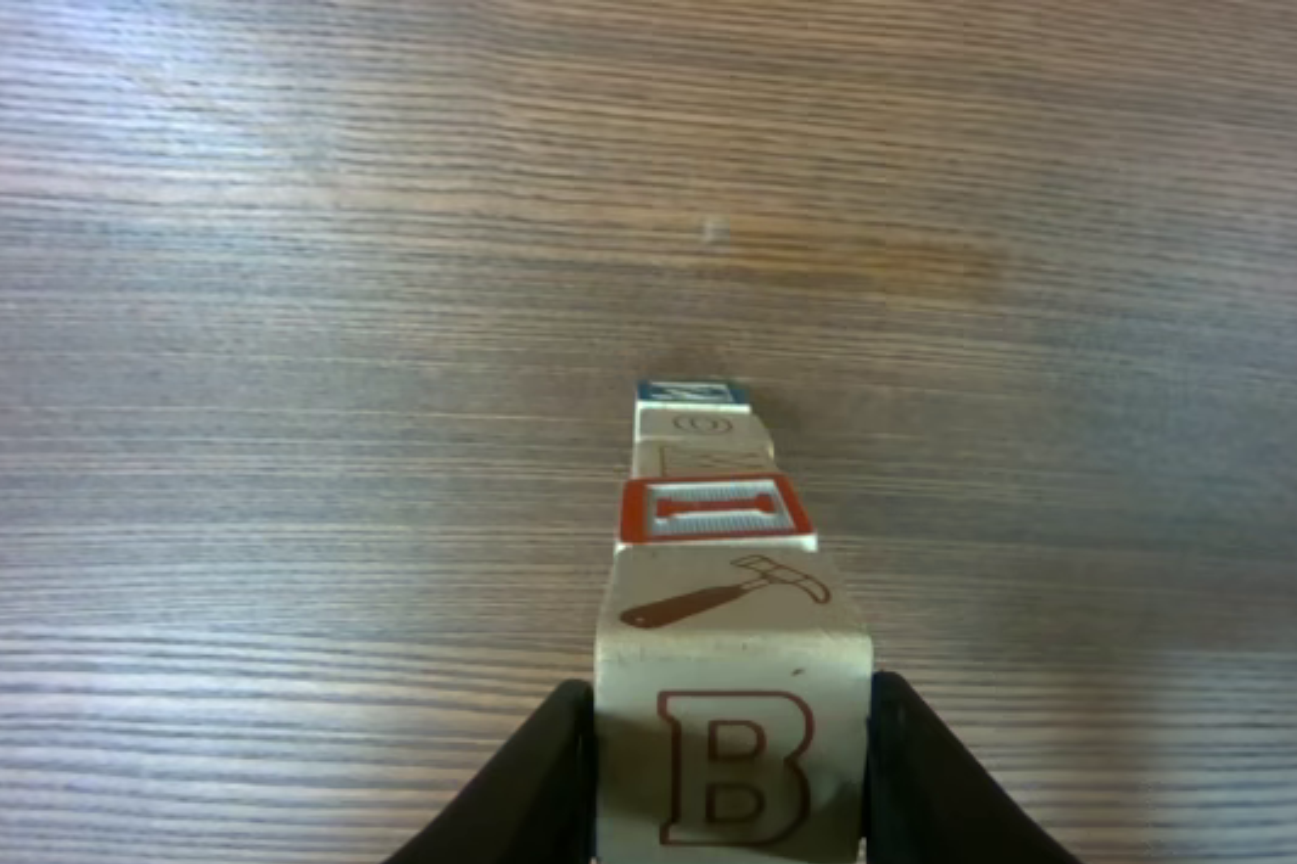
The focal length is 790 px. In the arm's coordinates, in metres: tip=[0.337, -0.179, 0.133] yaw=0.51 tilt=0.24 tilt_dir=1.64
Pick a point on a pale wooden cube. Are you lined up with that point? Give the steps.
Pale wooden cube: at (733, 643)
Spot straight below the gripper: (724, 719)
Gap right in the image ≈ 0.001 m
Gap up in the image ≈ 0.013 m
Image right, in the arm's axes = (cos(yaw), sin(yaw)) = (cos(0.51), sin(0.51)) = (0.873, 0.488)
Image up, in the arm's axes = (-sin(yaw), cos(yaw)) = (-0.488, 0.873)
Move = gap right × image right + gap up × image up = 0.001 × (0.873, 0.488) + 0.013 × (-0.488, 0.873) = (-0.005, 0.012) m
Target = tip + move = (0.337, -0.179) + (-0.005, 0.012) = (0.332, -0.167) m
Distance to move = √((-0.005)² + 0.012²) = 0.013 m
Lined up (within 0.02 m)? 0.013 < 0.02, so yes
